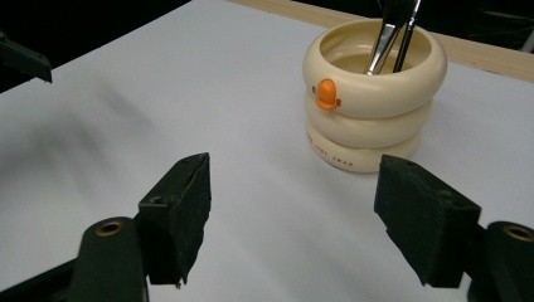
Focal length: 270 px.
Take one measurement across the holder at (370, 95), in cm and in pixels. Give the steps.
True size ≈ 12.6 cm
Opposite edges: (374, 19), (374, 171)
Apparent size = 171 - 19 = 152 px
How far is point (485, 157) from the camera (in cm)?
23.5
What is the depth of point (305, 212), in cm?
22.9
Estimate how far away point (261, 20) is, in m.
0.476
